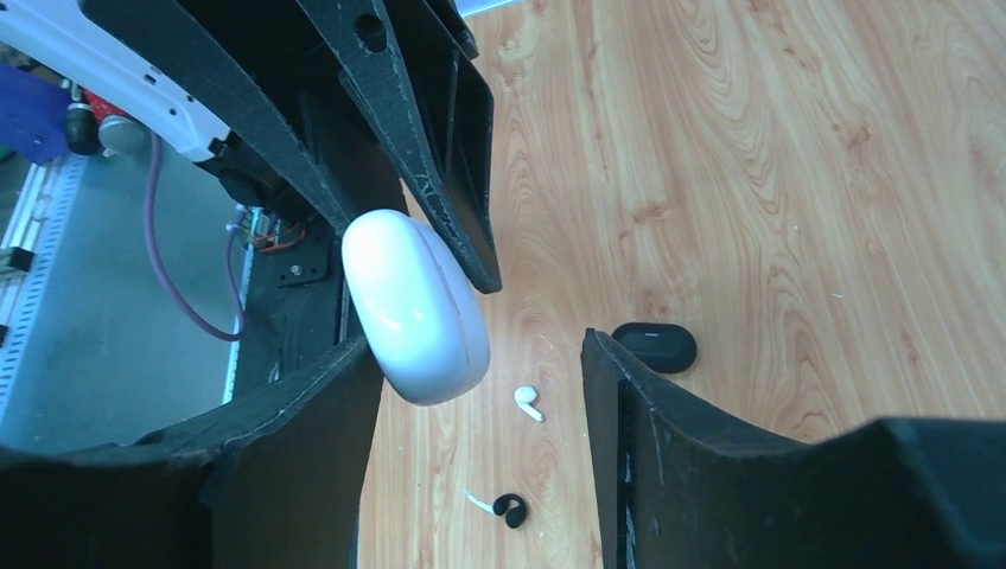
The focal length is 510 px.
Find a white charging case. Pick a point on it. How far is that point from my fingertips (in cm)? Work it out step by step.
Where the fingertips would meet: pixel (477, 343), depth ≈ 14.9 cm
White charging case: pixel (409, 287), depth ≈ 12.9 cm
Ahead = object depth - fingertip depth = 12.9 - 14.9 = -2.0 cm
Right of the fingertips ≈ -1.6 cm
Down from the fingertips ≈ -1.6 cm
Total distance = √(ahead² + right² + down²) = √((-2.0)² + (-1.6)² + (-1.6)²) = 3.0 cm
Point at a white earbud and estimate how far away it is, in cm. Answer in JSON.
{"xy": [526, 396], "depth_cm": 42.8}
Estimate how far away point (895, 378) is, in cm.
35.9
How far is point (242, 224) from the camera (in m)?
0.609
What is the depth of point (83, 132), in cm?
72.9
